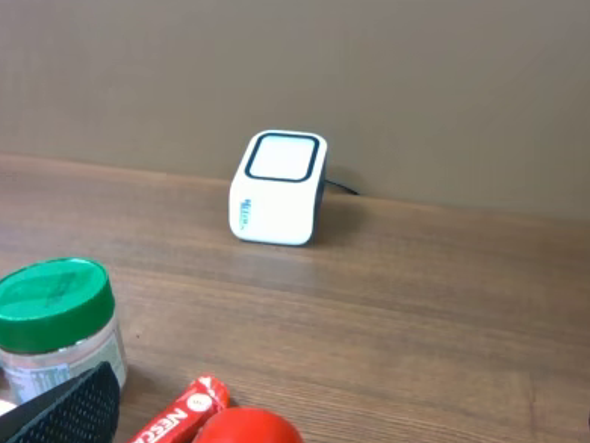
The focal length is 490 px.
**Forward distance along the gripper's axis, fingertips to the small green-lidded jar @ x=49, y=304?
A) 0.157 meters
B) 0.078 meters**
A)

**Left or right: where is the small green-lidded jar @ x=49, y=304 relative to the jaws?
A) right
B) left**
B)

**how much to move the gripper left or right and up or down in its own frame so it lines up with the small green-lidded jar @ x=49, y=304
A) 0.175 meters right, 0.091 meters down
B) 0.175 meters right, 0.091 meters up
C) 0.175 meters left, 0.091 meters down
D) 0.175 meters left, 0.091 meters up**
C)

